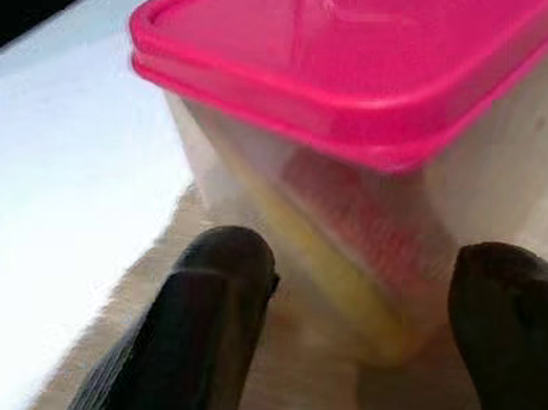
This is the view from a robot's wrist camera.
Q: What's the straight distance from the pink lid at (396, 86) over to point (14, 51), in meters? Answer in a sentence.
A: The segment joining the pink lid at (396, 86) and point (14, 51) has a length of 0.249 meters.
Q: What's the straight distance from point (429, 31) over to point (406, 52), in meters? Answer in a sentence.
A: The segment joining point (429, 31) and point (406, 52) has a length of 0.010 meters.
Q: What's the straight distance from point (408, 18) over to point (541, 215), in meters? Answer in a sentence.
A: The segment joining point (408, 18) and point (541, 215) has a length of 0.067 meters.
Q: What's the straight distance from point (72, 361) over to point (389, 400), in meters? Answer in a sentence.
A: The segment joining point (72, 361) and point (389, 400) has a length of 0.070 meters.
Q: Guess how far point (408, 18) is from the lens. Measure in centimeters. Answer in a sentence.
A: The depth of point (408, 18) is 9.9 centimeters.
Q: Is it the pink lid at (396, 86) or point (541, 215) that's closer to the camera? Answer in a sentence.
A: Comparing the pink lid at (396, 86) with point (541, 215), the nearer to the camera is the pink lid at (396, 86).
